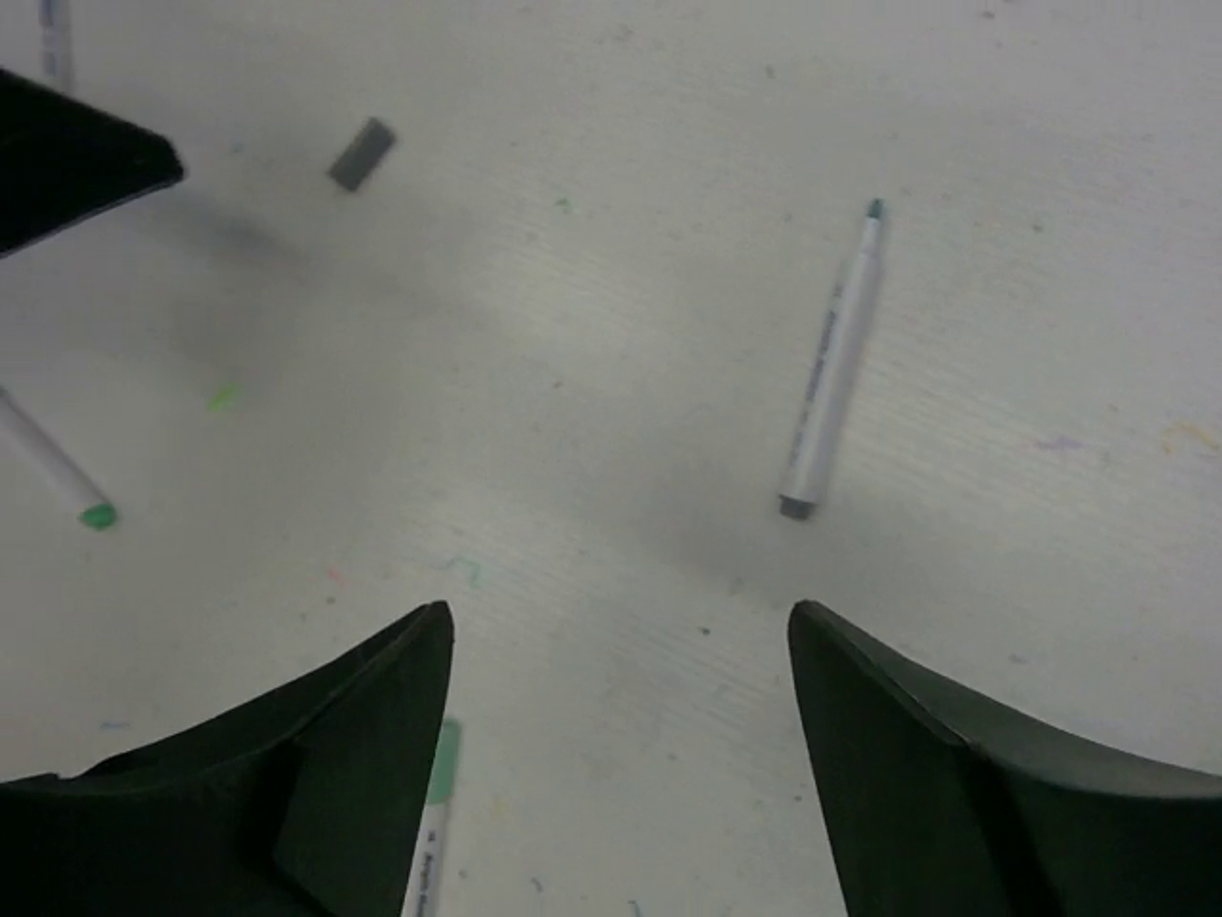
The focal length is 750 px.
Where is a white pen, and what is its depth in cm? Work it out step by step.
Pixel: (846, 325)
Opposite edges: (795, 518), (879, 201)
Size in the image = √((879 - 795)² + (518 - 201)²) = 328 px
Physical size ≈ 11.3 cm
Depth = focal length × physical size / size in the image = 750 × 11.3 / 328 = 25.8 cm
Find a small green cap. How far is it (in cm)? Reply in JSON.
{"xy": [100, 516], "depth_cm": 34.1}
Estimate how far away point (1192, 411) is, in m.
0.233
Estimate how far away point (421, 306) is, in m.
0.303
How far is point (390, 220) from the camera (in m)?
0.307
